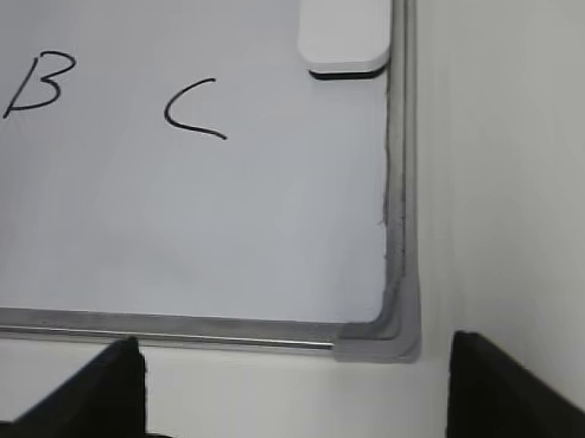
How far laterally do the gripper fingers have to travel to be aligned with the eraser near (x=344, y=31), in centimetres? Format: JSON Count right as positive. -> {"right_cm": 4.0}
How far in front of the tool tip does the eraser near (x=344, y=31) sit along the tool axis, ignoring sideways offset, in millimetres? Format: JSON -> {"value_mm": 309}
